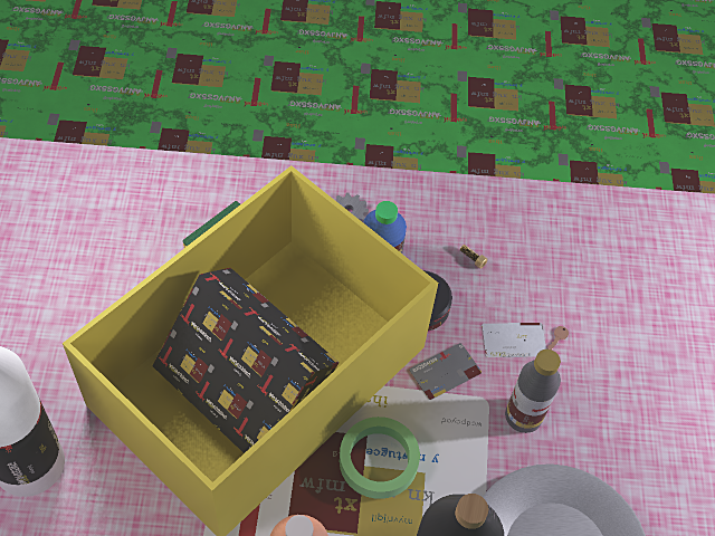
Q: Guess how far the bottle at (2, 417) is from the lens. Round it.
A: Approximately 4 ft
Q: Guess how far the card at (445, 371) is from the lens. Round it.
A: Approximately 5 ft
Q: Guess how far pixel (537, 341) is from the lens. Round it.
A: Approximately 5 ft
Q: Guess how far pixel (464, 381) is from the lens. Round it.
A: Approximately 5 ft
